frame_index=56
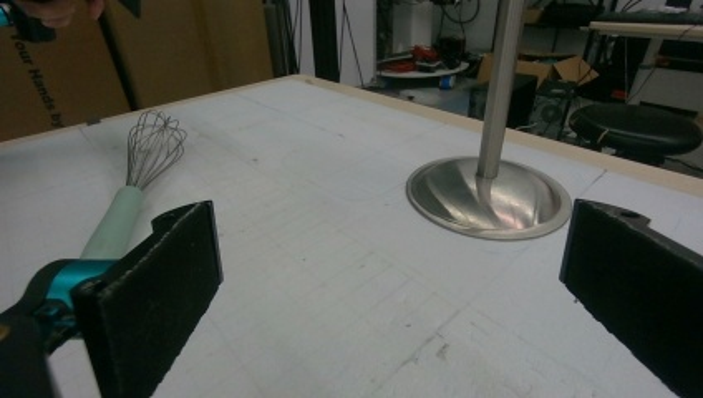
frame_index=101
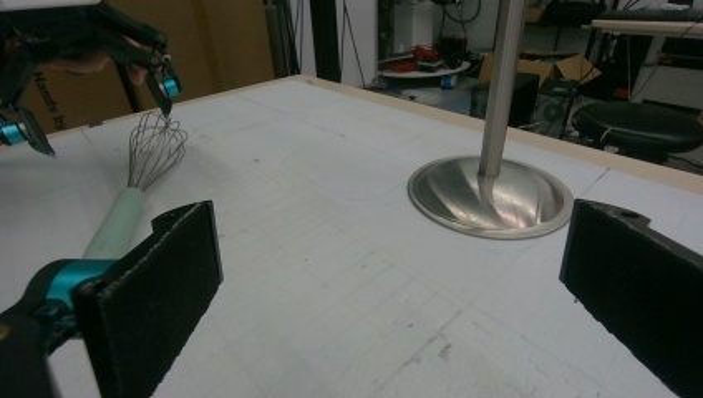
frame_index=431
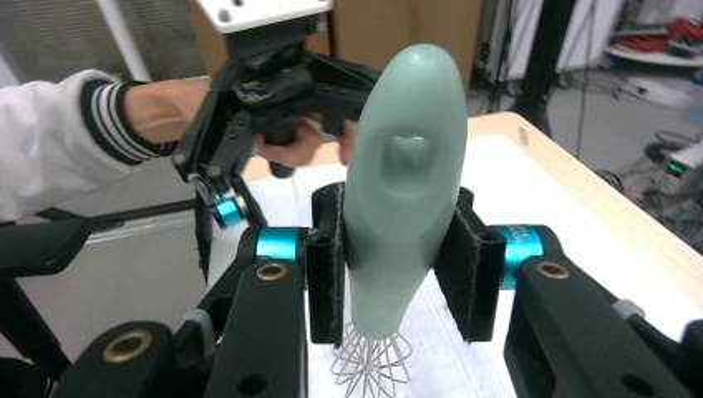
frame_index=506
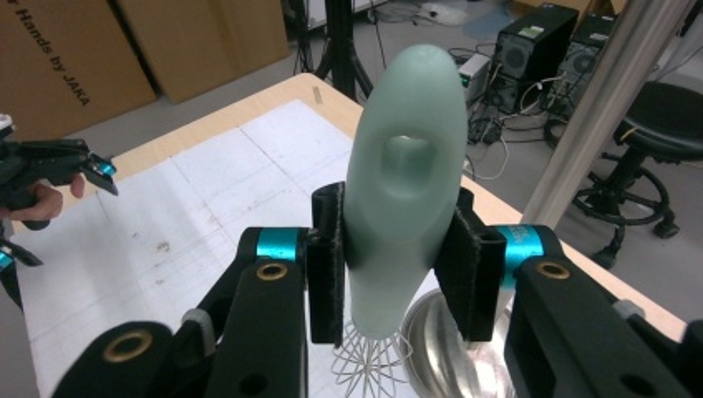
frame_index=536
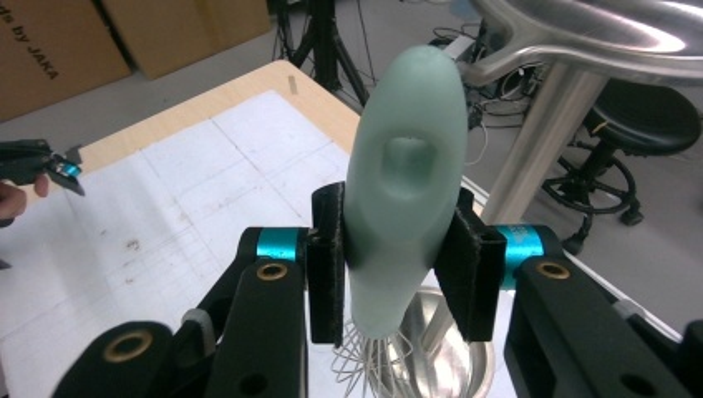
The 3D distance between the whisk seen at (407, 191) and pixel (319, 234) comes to 2.2 centimeters.
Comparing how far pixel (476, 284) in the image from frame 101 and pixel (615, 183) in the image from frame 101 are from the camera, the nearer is pixel (476, 284) in the image from frame 101.
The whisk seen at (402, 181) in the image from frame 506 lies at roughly 7.9 centimeters from the camera.
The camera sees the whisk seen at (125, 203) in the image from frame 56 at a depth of 31.1 centimeters.
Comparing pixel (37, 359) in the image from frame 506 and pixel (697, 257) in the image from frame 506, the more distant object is pixel (697, 257) in the image from frame 506.
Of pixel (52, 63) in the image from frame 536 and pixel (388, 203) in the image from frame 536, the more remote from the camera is pixel (52, 63) in the image from frame 536.
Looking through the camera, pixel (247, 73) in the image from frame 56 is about 206.3 centimeters away.
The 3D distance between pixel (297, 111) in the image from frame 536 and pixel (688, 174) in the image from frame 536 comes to 166.3 centimeters.
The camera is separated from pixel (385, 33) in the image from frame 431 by 178.6 centimeters.
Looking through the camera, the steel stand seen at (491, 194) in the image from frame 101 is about 32.5 centimeters away.
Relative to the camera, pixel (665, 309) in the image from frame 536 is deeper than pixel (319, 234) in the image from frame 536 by 104.5 centimeters.
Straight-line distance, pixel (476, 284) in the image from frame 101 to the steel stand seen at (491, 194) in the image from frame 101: 11.0 centimeters.
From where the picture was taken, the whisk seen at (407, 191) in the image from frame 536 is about 7.9 centimeters away.
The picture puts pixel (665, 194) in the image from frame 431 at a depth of 142.0 centimeters.
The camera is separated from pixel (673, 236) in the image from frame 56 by 27.9 centimeters.
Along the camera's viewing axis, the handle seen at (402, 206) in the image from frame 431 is 8.0 centimeters out.
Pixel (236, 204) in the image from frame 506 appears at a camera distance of 54.0 centimeters.
